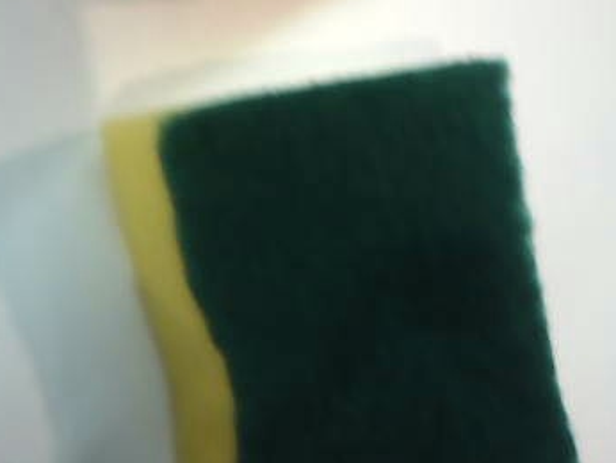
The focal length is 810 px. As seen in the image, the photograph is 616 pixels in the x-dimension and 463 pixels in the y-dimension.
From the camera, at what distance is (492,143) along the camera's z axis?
0.14m

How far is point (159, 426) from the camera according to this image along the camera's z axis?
0.14 m

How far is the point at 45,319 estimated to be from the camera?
0.442 feet

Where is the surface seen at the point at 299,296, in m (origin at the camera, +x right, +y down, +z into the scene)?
(-0.001, 0.010, 0.124)

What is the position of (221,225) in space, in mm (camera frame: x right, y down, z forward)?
(-12, -1, 117)

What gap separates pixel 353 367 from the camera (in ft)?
0.42

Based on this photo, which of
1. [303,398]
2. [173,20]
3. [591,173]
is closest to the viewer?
[303,398]

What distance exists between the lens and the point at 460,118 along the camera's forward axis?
0.14 meters

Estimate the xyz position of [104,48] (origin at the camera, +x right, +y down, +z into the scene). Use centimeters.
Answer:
(-3.4, -3.1, 13.9)

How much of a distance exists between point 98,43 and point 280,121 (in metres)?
0.04

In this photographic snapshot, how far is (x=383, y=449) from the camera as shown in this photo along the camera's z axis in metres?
0.13

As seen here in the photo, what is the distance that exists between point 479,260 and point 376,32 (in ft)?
0.18

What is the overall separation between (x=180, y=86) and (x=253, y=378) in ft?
0.18

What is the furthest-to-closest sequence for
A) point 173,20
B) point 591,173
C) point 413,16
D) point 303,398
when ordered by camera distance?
1. point 591,173
2. point 413,16
3. point 173,20
4. point 303,398

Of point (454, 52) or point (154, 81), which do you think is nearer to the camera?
point (154, 81)

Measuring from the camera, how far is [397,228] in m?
0.13

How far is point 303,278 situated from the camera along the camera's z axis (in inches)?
4.87

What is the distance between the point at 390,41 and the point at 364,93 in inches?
1.75

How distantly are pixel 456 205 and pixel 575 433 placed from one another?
0.09 metres

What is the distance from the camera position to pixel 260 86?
0.504 feet

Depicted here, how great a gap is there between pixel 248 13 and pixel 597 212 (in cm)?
10.5
